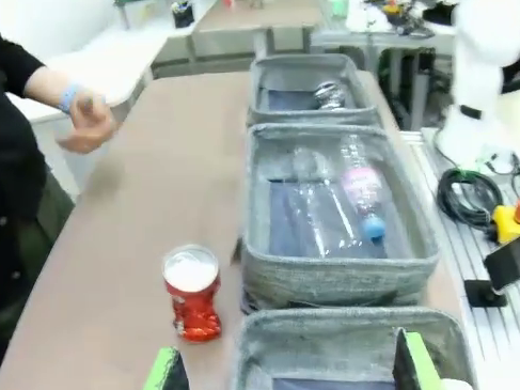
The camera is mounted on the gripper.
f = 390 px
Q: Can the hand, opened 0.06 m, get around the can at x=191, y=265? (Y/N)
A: Y
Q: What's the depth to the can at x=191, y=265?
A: 37.1 cm
